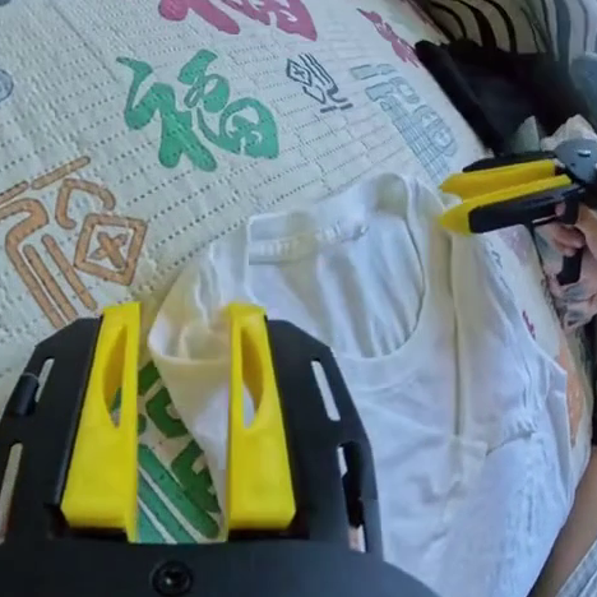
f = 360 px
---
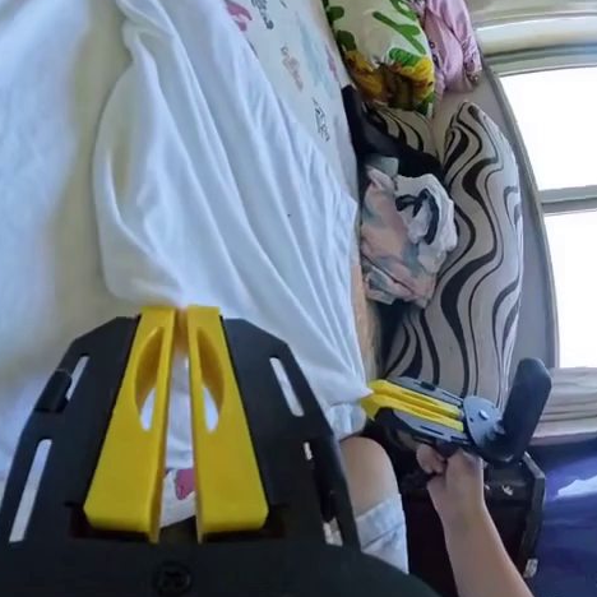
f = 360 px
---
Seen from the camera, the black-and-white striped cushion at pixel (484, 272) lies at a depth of 76.0 cm.
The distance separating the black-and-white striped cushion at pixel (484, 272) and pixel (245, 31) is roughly 66.5 cm.
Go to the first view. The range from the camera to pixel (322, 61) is 31.1 cm.
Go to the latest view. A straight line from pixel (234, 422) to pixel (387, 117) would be 124.6 cm long.
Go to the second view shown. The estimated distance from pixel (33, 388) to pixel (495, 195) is 102.1 cm.
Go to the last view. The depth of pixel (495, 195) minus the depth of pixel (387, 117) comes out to -24.7 cm.
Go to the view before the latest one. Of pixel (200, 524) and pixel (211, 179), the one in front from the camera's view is pixel (200, 524).
